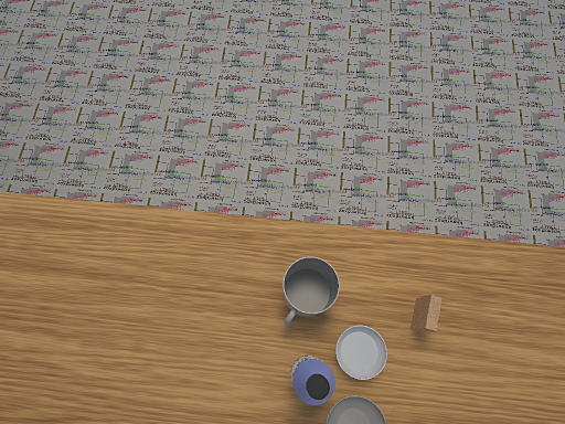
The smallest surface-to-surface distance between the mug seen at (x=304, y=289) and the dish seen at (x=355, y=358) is 5.0 centimeters.
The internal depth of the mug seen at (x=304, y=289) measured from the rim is 10.3 centimeters.
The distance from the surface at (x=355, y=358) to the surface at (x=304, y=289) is 15.1 centimeters.
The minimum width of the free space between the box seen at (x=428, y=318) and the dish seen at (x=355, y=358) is 6.0 centimeters.
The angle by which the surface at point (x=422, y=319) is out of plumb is 1 degree.
